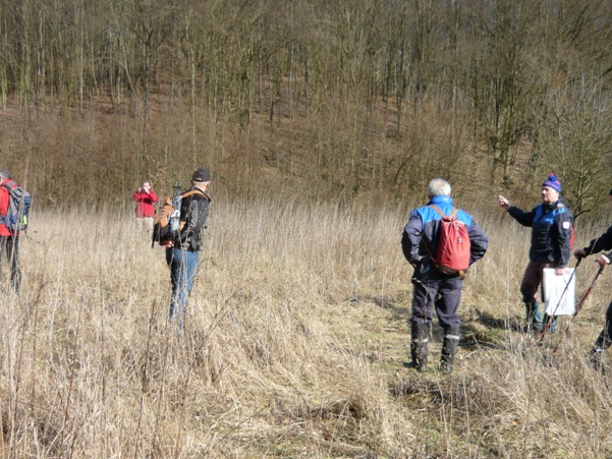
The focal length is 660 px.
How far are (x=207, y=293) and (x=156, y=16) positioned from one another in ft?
57.1

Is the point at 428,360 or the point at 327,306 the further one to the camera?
the point at 327,306

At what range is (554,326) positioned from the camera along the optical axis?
666 centimetres

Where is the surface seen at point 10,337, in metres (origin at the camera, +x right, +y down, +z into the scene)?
(-1.39, 0.51, 3.03)

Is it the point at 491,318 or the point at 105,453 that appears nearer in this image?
the point at 105,453

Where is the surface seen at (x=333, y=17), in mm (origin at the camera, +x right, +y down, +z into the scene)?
(892, -6925, 21620)

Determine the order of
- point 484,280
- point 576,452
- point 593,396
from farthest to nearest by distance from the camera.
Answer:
point 484,280
point 593,396
point 576,452

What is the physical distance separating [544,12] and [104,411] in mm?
23099

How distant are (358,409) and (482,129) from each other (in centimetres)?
2238

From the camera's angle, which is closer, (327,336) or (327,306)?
(327,336)

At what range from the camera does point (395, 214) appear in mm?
14119

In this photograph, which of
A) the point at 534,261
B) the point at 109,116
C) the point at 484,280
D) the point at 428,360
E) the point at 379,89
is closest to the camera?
the point at 428,360

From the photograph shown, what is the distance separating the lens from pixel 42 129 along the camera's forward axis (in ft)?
67.2

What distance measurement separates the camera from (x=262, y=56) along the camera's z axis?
83.7 feet

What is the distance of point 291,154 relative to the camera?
66.3ft

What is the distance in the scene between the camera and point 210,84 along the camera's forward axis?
21230 mm

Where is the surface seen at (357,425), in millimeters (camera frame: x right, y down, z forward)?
(300, 1142, 3852)

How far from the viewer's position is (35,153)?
801 inches

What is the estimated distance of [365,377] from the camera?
4.17 m

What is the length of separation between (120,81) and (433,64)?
1274cm

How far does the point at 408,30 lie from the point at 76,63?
42.5 ft

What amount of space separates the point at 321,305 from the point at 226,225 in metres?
3.57

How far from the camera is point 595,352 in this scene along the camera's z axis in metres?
5.10
